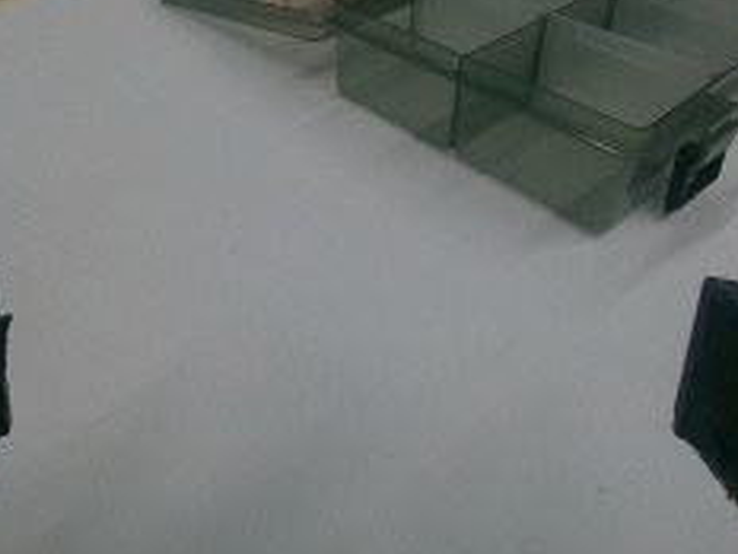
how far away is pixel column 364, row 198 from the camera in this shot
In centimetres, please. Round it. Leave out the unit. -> 24
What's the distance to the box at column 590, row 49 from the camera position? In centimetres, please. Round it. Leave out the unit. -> 25
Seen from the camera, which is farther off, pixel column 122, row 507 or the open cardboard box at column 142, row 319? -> no open cardboard box in view
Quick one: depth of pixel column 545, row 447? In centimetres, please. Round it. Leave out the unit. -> 18
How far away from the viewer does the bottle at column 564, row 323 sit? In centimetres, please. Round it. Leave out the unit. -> bottle not visible
